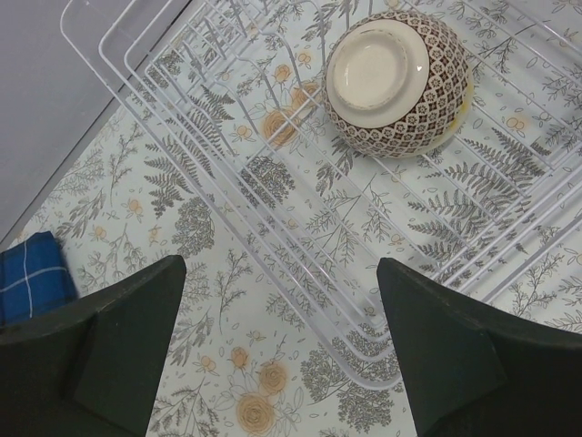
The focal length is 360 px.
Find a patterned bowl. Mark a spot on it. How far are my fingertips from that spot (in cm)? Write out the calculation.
Where the fingertips would meet: pixel (280, 265), depth ≈ 14.9 cm
Patterned bowl: pixel (398, 77), depth ≈ 23.8 cm
Forward = object depth − fingertip depth = 23.8 − 14.9 = 8.9 cm
Right of the fingertips ≈ 7.8 cm
Down from the fingertips ≈ -11.4 cm
Total distance = √(forward² + right² + down²) = √(8.9² + 7.8² + (-11.4)²) = 16.4 cm
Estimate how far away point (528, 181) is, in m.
0.297
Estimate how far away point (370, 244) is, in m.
0.331
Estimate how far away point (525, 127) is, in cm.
30.1
